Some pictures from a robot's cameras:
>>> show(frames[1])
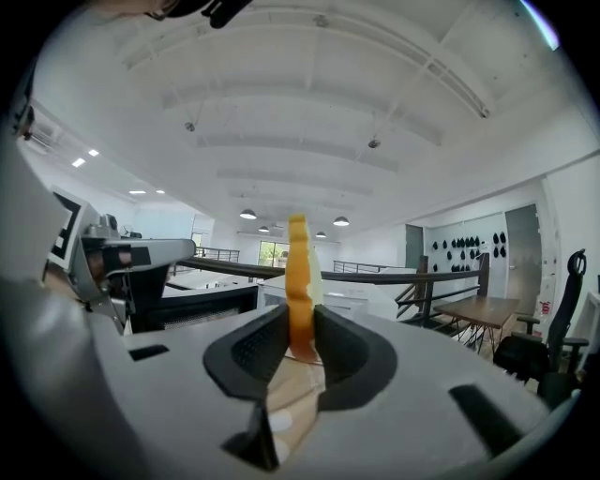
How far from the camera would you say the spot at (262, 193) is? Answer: 5.37 m
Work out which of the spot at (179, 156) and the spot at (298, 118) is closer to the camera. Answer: the spot at (298, 118)
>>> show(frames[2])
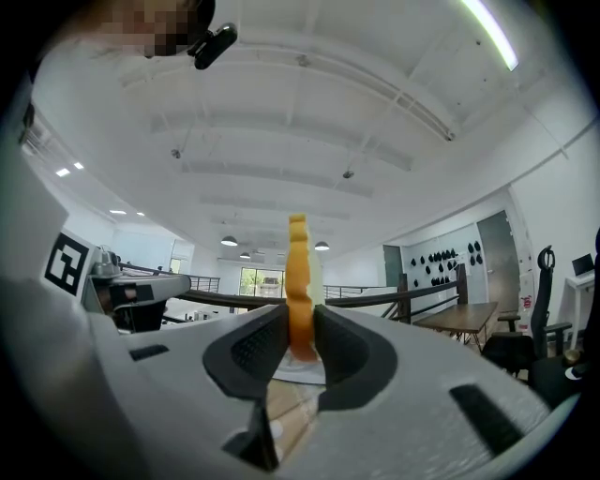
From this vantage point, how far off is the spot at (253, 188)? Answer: 3.92 m
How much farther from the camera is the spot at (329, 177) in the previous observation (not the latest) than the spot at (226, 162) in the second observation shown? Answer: 1.25 m
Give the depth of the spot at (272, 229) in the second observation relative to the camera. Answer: 5.87 m
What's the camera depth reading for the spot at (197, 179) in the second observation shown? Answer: 3.37 m
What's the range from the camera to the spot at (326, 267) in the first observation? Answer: 8.02 m
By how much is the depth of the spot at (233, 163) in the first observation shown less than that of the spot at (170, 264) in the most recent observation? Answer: 0.74 m
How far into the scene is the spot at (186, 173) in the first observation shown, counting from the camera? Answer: 3.96 m
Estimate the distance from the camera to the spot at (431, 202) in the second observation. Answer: 2.24 m
